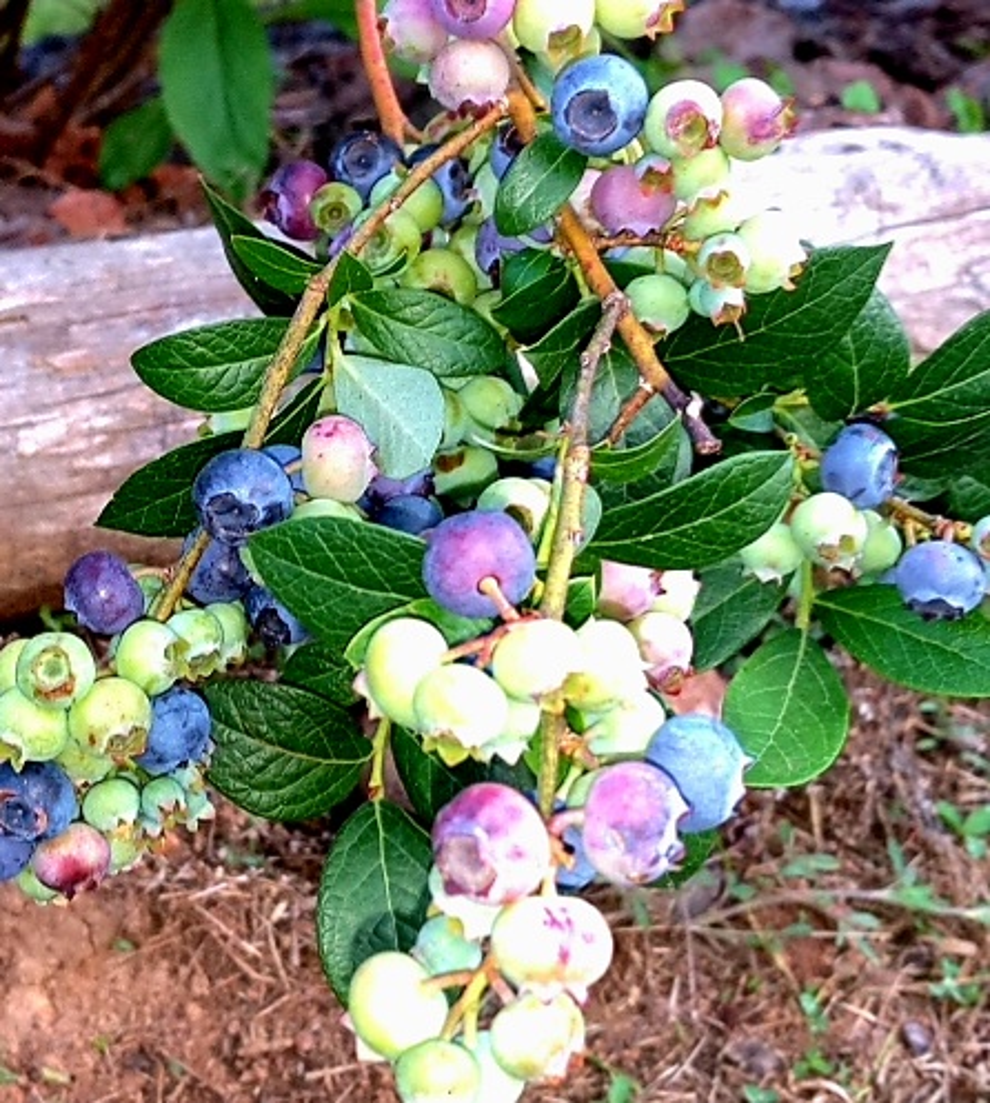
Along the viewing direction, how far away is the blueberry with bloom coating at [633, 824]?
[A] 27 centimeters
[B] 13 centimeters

A

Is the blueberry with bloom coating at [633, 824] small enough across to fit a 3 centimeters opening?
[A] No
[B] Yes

B

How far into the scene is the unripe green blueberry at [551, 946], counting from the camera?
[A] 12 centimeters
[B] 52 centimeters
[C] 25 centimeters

C

